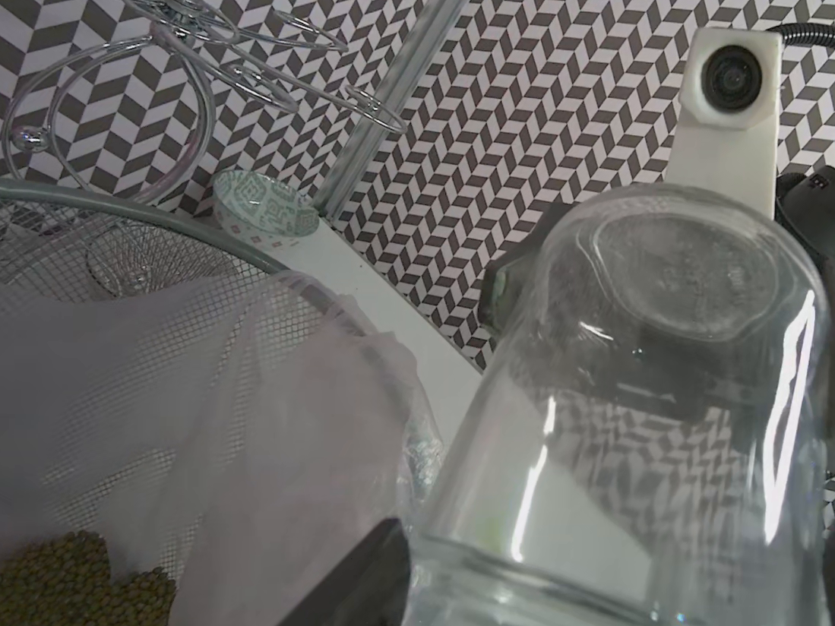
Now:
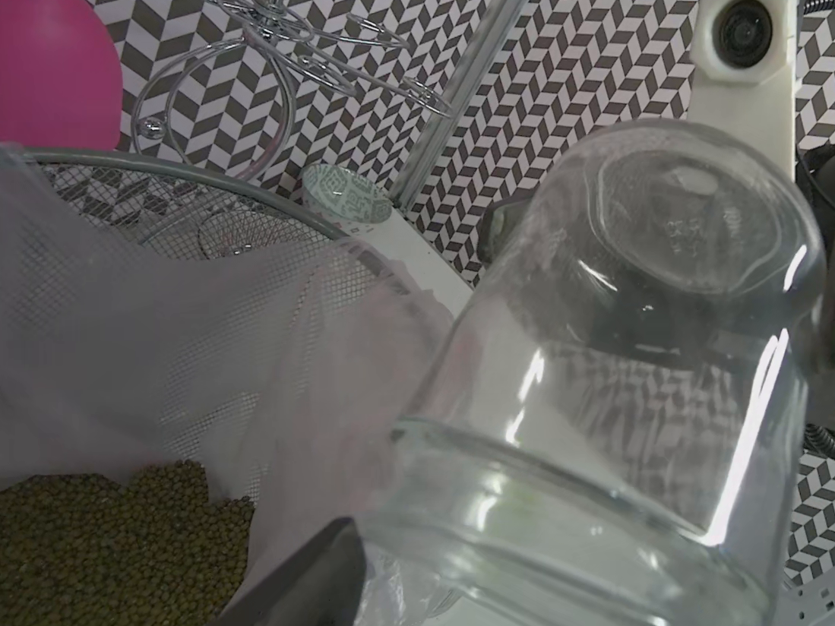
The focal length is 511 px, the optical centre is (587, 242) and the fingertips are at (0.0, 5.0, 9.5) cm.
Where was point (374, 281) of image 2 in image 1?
[321, 320]
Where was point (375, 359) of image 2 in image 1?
[328, 413]
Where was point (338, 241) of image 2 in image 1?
[276, 275]
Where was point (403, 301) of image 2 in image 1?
[358, 345]
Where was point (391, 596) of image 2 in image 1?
out of view
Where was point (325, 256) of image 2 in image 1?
[260, 292]
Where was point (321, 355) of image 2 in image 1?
[255, 405]
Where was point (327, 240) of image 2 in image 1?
[263, 274]
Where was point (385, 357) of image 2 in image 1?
[340, 410]
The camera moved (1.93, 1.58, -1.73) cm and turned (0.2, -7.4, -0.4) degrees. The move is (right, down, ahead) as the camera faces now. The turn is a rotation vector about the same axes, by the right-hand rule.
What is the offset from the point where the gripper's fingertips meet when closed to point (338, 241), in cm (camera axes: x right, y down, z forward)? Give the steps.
In image 1: (276, 275)
Lens distortion: small, but non-square pixels can throw off triangulation
Depth ≈ 30.3 cm
Right of the camera = (x - centre x) · depth / focal length = (338 - 587) · 30.3 / 511 = -14.8 cm
Down from the camera = (y - centre y) · depth / focal length = (241 - 242) · 30.3 / 511 = -0.1 cm
From the fingertips = (right, down, depth) - fingertips = (-14.8, -0.1, 30.3) - (0.0, 5.0, 9.5) = (-14.8, -5.1, 20.8) cm
Between the fingers? no
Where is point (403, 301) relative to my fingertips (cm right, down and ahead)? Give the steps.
In image 1: (358, 345)
Lens distortion: small, but non-square pixels can throw off triangulation
Depth ≈ 29.6 cm
Right of the camera ≈ -10.8 cm
Down from the camera ≈ 3.2 cm
From the fingertips = (right, down, depth) - fingertips = (-10.8, 3.2, 29.6) - (0.0, 5.0, 9.5) = (-10.8, -1.8, 20.1) cm
Between the fingers? no
